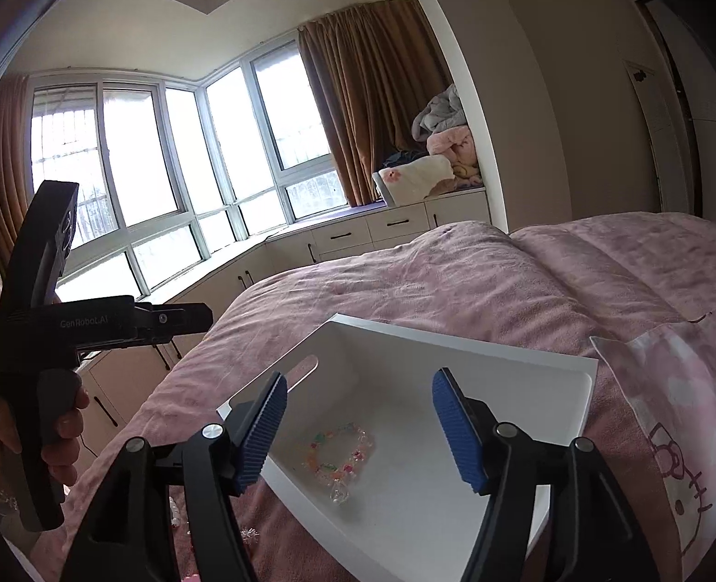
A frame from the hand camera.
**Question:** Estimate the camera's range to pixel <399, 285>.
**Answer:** roughly 0.58 m

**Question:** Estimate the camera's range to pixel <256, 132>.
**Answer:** roughly 2.13 m

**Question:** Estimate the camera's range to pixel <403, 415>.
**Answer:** roughly 0.29 m

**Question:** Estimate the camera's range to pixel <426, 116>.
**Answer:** roughly 1.53 m

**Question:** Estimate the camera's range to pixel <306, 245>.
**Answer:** roughly 1.79 m

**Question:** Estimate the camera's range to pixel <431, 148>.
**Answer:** roughly 1.50 m

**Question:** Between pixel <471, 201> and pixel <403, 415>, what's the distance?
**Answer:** roughly 1.49 m

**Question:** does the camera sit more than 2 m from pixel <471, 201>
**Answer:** nope

